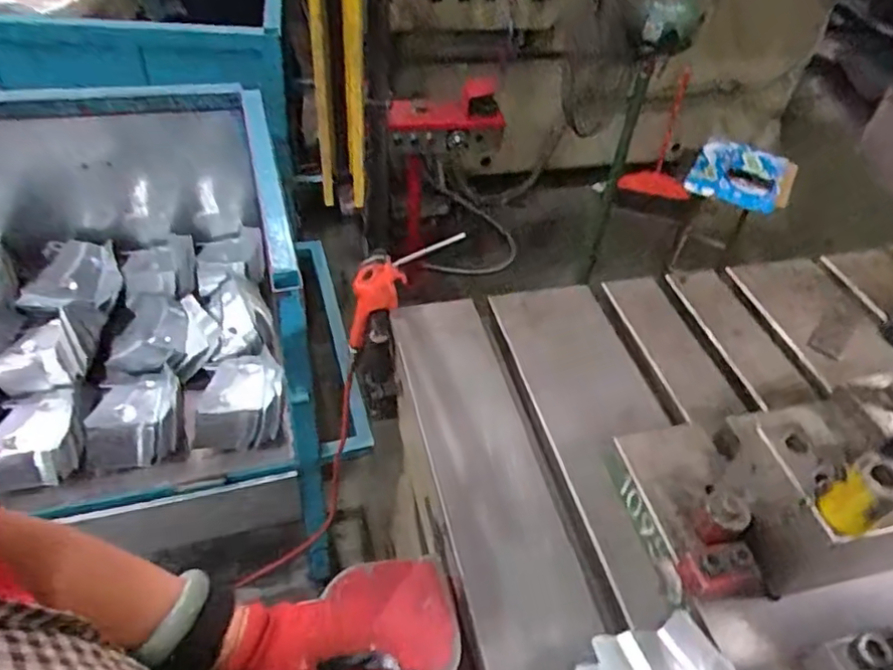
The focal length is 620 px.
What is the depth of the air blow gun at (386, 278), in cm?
80.6
